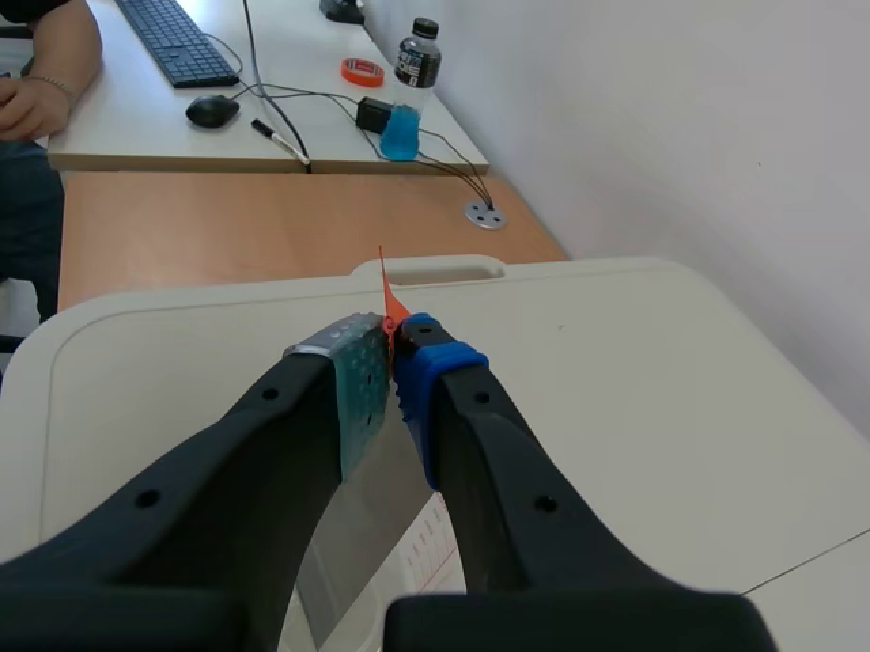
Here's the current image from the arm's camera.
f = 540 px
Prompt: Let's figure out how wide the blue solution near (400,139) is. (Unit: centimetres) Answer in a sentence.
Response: I'd put it at 5.8 centimeters.

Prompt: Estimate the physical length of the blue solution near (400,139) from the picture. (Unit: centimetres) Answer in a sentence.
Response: I make the blue solution near (400,139) about 9.0 centimeters.

